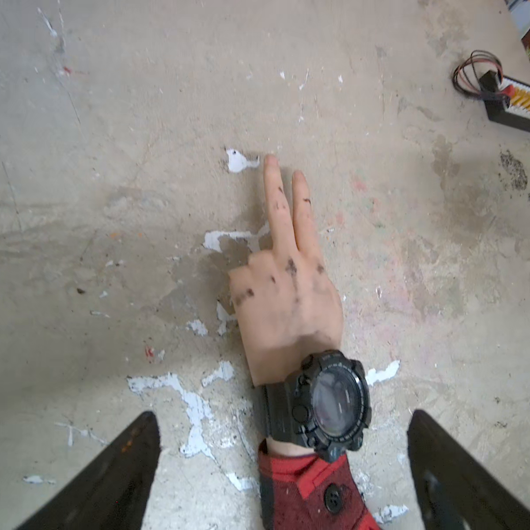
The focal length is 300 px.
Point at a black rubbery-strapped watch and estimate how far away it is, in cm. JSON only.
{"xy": [312, 411], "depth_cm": 16.0}
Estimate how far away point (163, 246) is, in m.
0.223
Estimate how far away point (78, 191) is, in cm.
21.1
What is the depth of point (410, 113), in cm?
36.2
